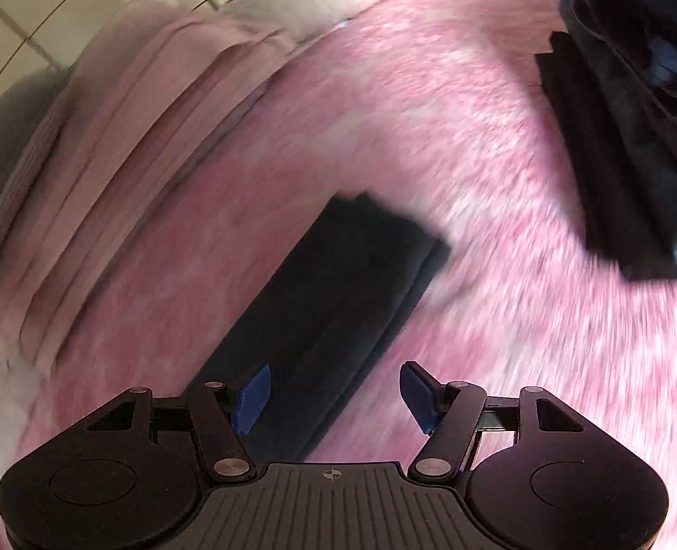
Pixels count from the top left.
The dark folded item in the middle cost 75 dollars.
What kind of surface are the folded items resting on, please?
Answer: A fluffy, mottled pink rug or blanket
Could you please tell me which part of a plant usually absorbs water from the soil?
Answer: The roots usually absorb water from the soil.
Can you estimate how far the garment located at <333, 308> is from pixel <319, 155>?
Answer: About 169 mm.
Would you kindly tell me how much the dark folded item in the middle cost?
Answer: It cost 75 dollars.
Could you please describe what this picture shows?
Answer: A black gripper is held above a dark folded piece of cloth on a fluffy pink surface, with a pile of pink and pale folded fabrics at the upper left and a stack of dark folded fabrics at the upper right.
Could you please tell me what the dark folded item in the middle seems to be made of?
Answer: It seems to be made of soft woven or knitted fabric.
